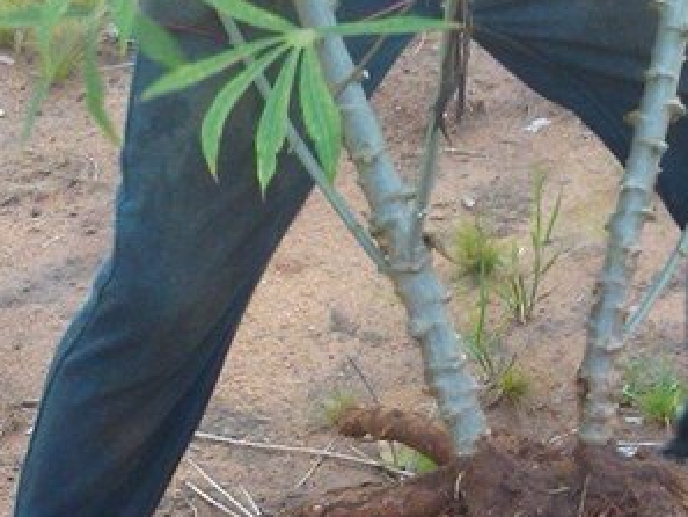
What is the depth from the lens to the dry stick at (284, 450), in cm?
283.2
